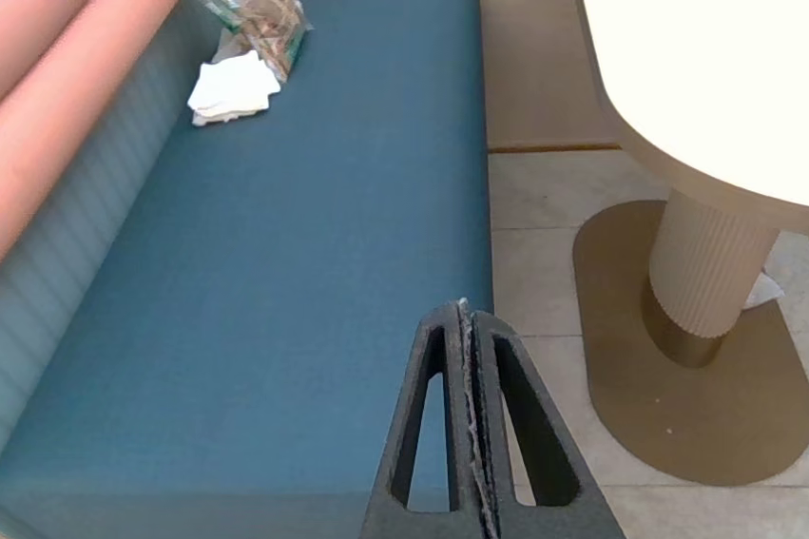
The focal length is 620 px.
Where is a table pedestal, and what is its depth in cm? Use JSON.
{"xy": [701, 395], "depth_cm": 105.9}
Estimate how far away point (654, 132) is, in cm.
34.9
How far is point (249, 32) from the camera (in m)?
1.009
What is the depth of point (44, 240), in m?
0.678
